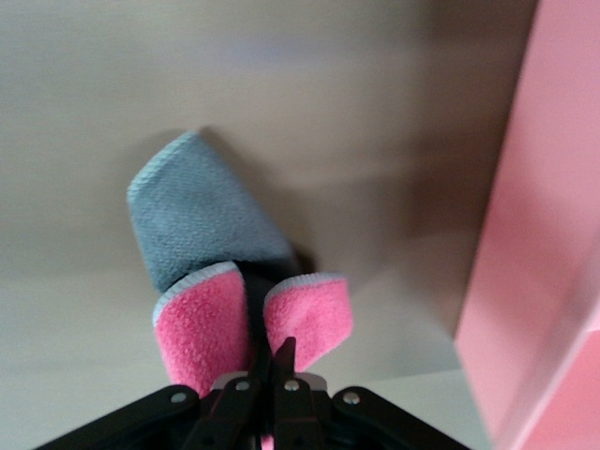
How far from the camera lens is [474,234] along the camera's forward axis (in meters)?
0.25

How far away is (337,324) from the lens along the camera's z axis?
0.616 feet

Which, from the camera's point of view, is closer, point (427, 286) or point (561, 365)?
point (561, 365)

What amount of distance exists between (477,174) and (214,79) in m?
0.16

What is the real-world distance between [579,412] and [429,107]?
26.6cm

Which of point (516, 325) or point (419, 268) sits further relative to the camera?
point (419, 268)

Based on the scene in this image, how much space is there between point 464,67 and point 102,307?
0.27 m

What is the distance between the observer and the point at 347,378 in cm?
34.1

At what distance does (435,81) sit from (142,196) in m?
0.16

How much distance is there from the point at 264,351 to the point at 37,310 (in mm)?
204

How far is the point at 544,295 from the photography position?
18.4 cm

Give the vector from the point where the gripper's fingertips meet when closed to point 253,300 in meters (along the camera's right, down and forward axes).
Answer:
(-0.014, -0.022, 0.021)

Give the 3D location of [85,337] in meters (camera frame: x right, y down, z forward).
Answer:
(-0.165, 0.084, 0.274)

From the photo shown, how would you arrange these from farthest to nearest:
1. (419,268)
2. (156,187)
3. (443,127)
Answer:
(419,268) → (443,127) → (156,187)

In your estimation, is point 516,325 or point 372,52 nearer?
point 372,52

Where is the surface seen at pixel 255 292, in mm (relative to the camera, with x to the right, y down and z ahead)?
(-24, 34, 187)

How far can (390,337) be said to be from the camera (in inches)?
12.19

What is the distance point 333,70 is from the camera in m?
0.18

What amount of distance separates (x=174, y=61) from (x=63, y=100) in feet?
0.19

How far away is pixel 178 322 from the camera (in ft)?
0.51

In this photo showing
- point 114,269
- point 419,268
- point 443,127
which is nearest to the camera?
point 443,127

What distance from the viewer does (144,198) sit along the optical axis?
17.4 cm

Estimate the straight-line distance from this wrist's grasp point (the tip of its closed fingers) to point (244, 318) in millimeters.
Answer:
24

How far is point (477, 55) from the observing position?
0.587 ft

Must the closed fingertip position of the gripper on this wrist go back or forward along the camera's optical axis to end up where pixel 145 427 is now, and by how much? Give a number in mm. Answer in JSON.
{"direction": "back", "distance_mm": 67}

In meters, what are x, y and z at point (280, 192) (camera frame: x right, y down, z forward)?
(-0.013, -0.020, 0.215)

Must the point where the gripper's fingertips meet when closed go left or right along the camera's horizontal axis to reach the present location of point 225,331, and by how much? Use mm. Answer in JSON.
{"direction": "left", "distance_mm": 23}
